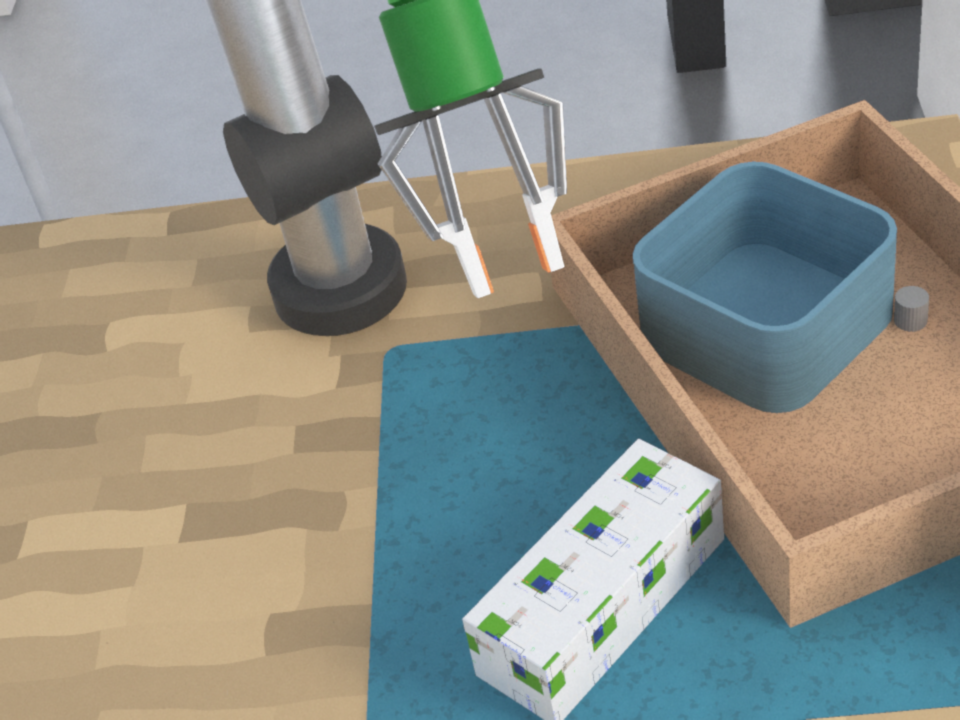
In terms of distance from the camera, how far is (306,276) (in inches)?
53.40

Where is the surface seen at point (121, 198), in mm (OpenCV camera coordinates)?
(-594, -268, 2681)

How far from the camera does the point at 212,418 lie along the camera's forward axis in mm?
1316

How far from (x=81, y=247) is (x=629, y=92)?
4.540 feet

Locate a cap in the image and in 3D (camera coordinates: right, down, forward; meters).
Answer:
(911, 308), at (0.335, -0.040, 1.254)

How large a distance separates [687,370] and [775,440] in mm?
98

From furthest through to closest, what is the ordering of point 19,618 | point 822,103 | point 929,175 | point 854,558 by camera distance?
point 822,103
point 929,175
point 19,618
point 854,558

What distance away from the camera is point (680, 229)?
1290 millimetres

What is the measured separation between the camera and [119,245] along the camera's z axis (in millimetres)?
1500

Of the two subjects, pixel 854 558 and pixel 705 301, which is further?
pixel 705 301

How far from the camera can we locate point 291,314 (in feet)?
4.465

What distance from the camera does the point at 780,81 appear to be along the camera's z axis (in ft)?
8.718

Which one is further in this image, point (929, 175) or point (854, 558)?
point (929, 175)

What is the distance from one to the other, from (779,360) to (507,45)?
175.7cm

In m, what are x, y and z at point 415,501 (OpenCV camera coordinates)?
(-0.049, 0.107, 1.219)

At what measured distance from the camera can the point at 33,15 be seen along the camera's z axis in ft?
10.360

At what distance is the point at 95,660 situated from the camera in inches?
45.45

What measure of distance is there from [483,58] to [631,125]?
171.4 cm
